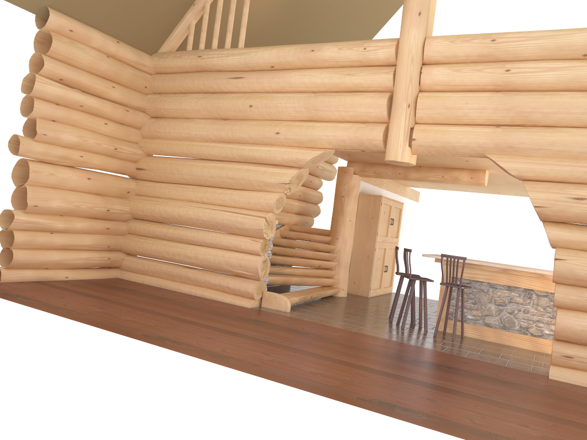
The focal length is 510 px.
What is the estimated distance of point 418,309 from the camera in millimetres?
10904

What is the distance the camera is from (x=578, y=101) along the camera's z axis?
21.1 feet

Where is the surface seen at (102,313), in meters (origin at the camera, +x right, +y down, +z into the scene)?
(-2.50, 1.23, 6.66)

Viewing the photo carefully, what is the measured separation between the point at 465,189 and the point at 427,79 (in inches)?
294

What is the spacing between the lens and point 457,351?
718 centimetres

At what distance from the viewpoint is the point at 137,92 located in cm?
975

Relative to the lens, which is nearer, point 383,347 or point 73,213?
point 383,347

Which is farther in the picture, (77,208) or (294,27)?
(294,27)

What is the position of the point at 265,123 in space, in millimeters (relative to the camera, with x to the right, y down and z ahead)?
(-483, -1644, 8652)

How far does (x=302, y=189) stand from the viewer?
40.0 feet

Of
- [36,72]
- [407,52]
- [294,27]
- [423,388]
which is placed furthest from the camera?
[294,27]

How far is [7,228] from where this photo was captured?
805cm

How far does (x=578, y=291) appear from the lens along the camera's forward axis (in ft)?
20.7

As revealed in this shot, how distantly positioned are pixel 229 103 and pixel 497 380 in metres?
6.10

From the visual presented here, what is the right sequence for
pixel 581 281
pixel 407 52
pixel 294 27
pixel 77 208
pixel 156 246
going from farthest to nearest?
pixel 294 27 → pixel 156 246 → pixel 77 208 → pixel 407 52 → pixel 581 281

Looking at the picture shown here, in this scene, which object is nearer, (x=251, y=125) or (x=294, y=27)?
(x=251, y=125)

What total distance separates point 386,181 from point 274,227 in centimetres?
598

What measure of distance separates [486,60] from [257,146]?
3.81m

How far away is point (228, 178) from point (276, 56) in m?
2.24

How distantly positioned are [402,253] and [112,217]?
9.47 meters

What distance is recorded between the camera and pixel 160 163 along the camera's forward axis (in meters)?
9.69

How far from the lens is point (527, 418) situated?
4664mm

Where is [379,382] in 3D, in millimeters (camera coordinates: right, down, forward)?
(881, 1660, 5193)
